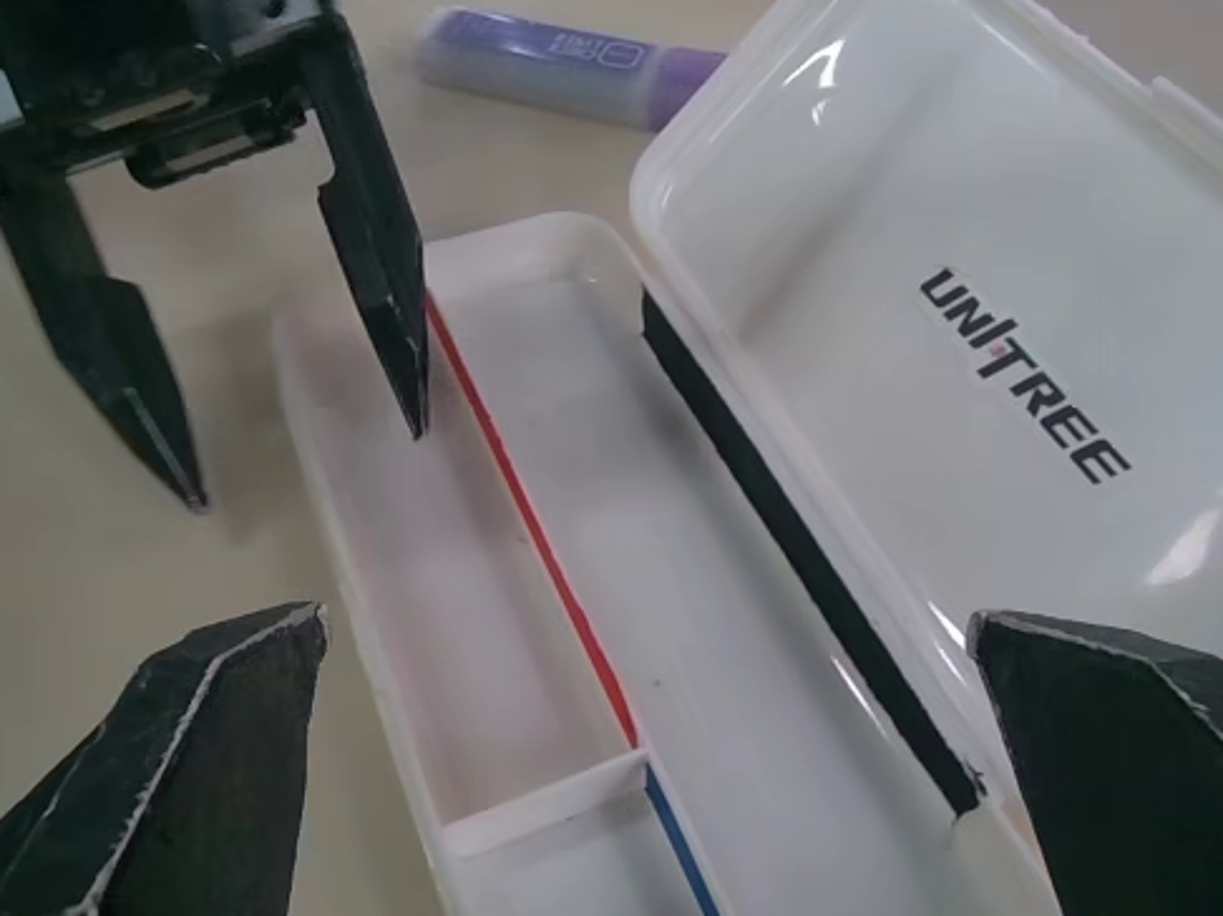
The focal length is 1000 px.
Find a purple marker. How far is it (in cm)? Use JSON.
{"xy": [502, 56], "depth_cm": 28.7}
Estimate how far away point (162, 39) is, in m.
0.168
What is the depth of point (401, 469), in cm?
21.9
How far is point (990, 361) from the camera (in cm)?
18.0
